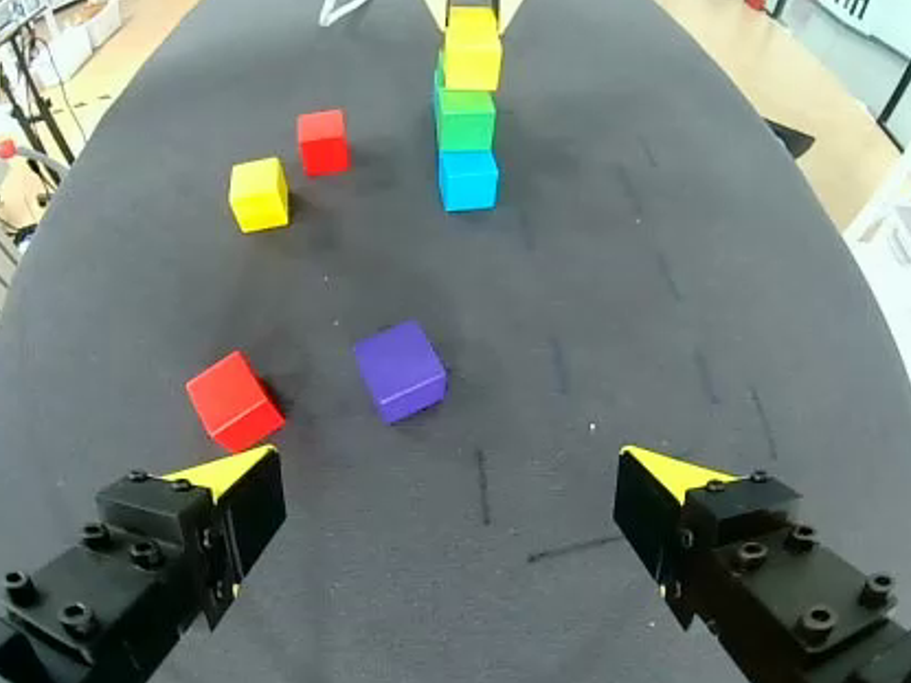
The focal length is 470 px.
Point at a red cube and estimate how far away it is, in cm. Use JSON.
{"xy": [235, 407], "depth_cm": 17.1}
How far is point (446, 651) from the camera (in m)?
0.148
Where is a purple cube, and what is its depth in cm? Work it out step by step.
Pixel: (400, 367)
Edge pixels: (369, 386), (435, 356)
Apparent span = √((435 - 369)² + (386 - 356)²) = 72 px
Real span ≈ 3.0 cm
Depth = focal length × real span / apparent span = 470 × 3.0 / 72 = 19.6 cm
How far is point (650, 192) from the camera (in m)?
0.304
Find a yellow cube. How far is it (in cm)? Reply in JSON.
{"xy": [260, 198], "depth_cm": 24.3}
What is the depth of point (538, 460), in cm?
19.9
